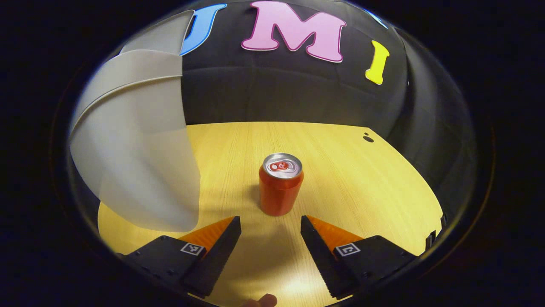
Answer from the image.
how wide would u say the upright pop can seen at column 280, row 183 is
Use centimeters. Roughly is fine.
6 cm.

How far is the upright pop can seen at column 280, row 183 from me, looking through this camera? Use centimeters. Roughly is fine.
18 cm.

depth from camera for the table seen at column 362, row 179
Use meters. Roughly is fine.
0.33 m.

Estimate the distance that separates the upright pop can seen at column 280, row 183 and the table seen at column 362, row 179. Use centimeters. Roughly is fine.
29 cm.

